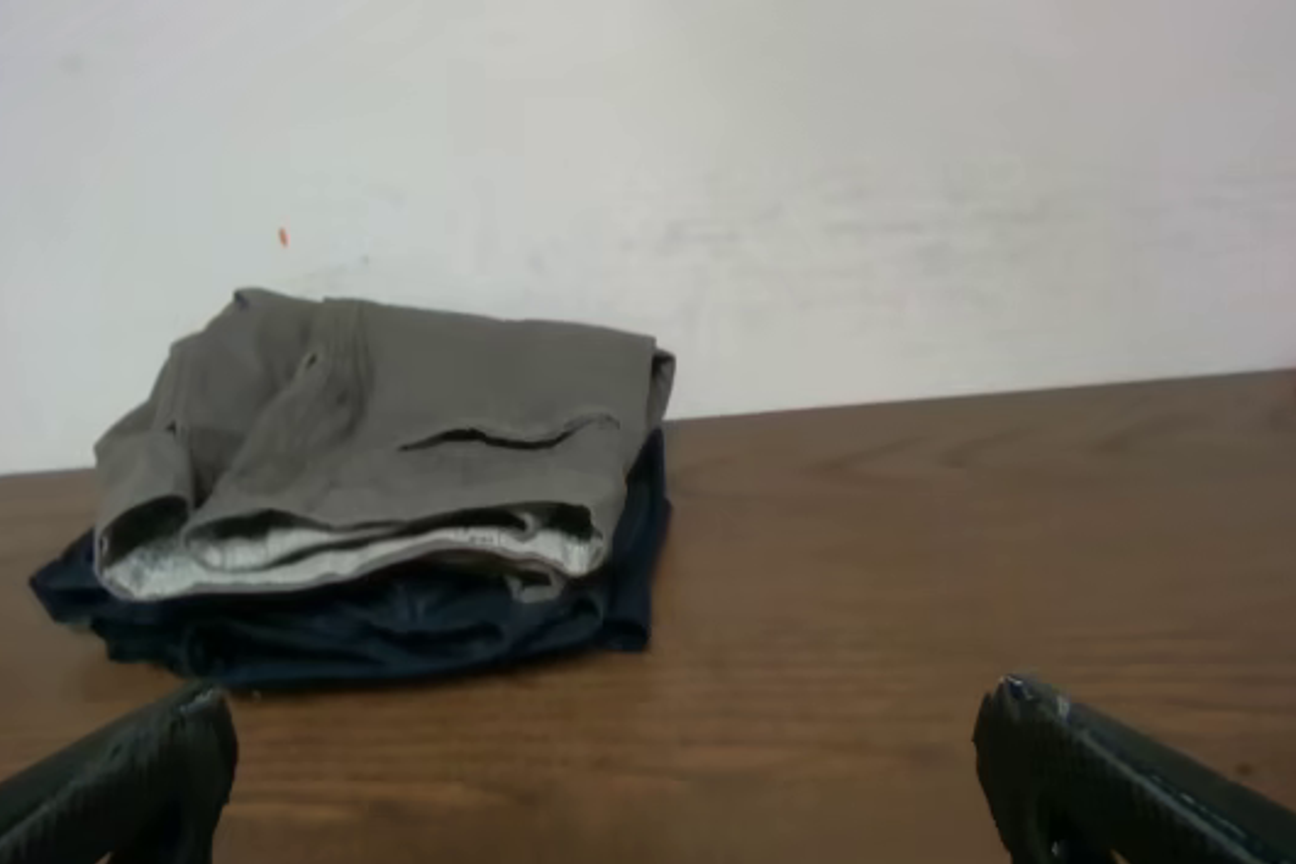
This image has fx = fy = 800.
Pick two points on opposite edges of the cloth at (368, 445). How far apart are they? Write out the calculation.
Physical span ≈ 25.4 cm
Endpoints: (98, 445), (640, 445)
Span in pixels = 640 - 98 = 542 px
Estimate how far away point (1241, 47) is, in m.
0.540
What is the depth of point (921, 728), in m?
0.339
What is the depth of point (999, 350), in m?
0.626
